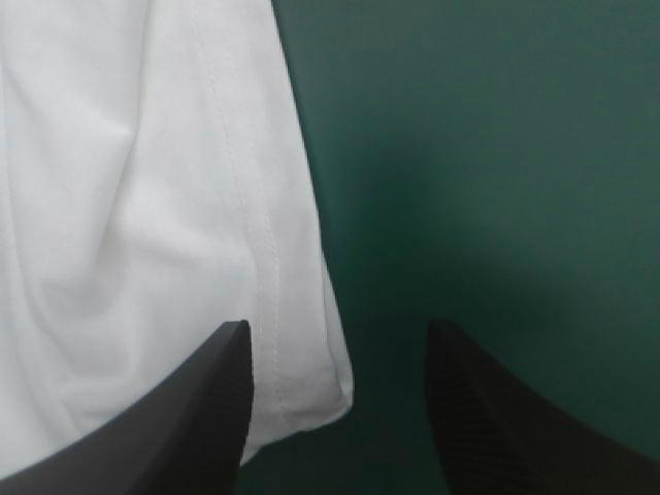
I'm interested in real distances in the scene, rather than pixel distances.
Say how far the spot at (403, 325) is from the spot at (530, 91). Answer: About 7.3 cm apart.
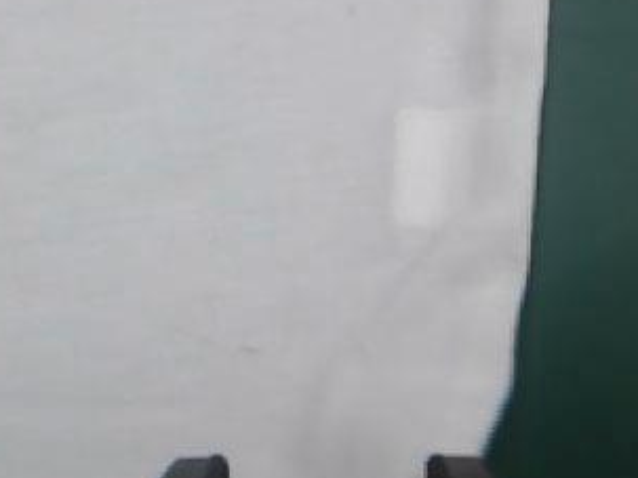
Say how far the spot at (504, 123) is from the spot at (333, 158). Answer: About 2.9 cm apart.
